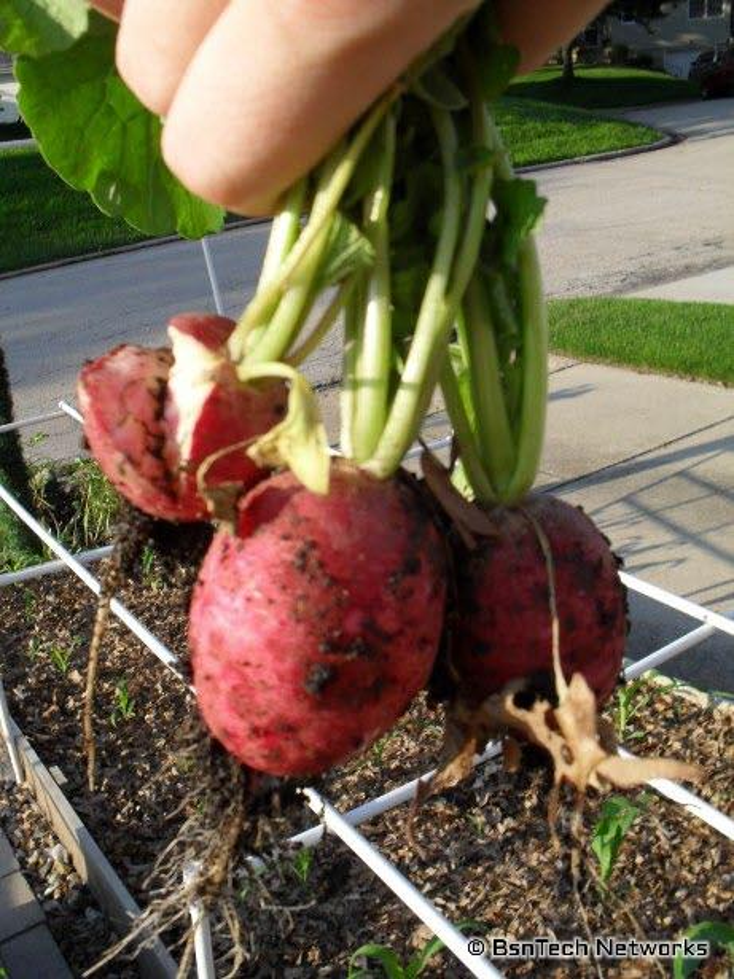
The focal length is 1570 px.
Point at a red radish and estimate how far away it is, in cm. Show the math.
Position in the image: (317, 621)
Endpoints: (253, 768), (378, 481)
Size in pixels = √((378 - 253)² + (768 - 481)²) = 313 px
Actual size ≈ 4.6 cm
Distance from the camera = focal length × actual size / size in pixels = 1570 × 4.6 / 313 = 23.1 cm
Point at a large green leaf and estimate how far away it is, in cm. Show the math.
Position in the image: (107, 137)
Endpoints: (43, 56), (193, 237)
Size in pixels = √((193 - 43)² + (237 - 56)²) = 235 px
Actual size ≈ 4.0 cm
Distance from the camera = focal length × actual size / size in pixels = 1570 × 4.0 / 235 = 26.7 cm
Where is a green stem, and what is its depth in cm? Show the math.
Position in the image: (438, 287)
Endpoints: (394, 471), (470, 61)
Size in pixels = √((470 - 394)² + (471 - 61)²) = 417 px
Actual size ≈ 6.0 cm
Distance from the camera = focal length × actual size / size in pixels = 1570 × 6.0 / 417 = 22.6 cm
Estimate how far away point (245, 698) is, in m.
0.23
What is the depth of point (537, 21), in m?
0.23
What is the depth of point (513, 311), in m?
0.24
